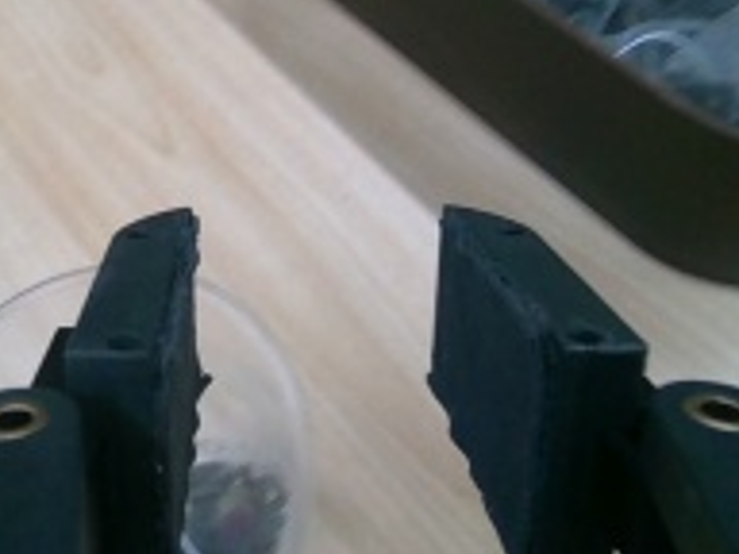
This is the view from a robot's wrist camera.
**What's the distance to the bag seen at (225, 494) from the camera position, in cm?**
21.5 centimetres

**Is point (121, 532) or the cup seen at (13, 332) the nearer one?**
Point (121, 532)

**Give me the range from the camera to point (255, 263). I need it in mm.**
249 millimetres

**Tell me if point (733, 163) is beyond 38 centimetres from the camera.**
No

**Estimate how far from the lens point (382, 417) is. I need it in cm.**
22.5 centimetres

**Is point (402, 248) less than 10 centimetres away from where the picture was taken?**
No

